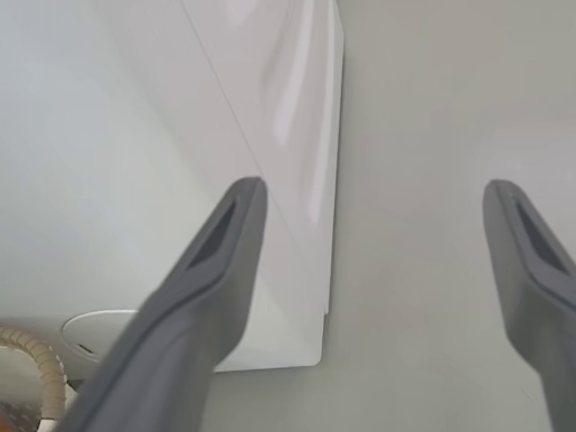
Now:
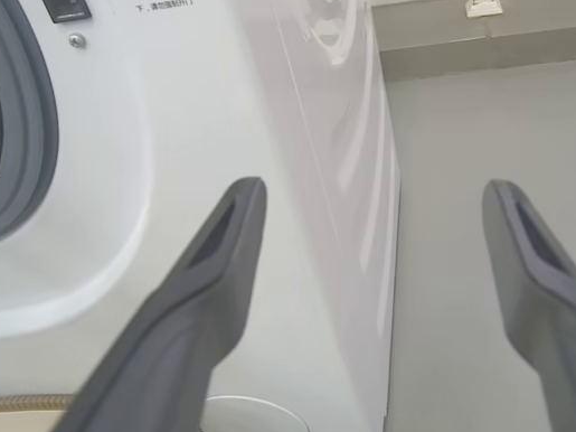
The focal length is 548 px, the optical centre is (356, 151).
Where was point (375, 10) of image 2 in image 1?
out of view
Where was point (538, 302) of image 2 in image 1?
on the gripper
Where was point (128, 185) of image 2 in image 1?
out of view
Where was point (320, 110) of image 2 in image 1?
out of view
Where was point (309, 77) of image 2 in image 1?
out of view
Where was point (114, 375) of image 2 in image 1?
on the gripper
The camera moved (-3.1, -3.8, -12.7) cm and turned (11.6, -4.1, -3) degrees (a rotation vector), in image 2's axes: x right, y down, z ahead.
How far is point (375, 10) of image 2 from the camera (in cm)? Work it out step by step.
Match in image 1: out of view, so can't triangulate
Depth by eye ~ 129.8 cm
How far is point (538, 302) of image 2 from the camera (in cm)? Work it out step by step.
Match in image 1: it moves with the camera, so can't triangulate
Depth by eye ~ 8.0 cm
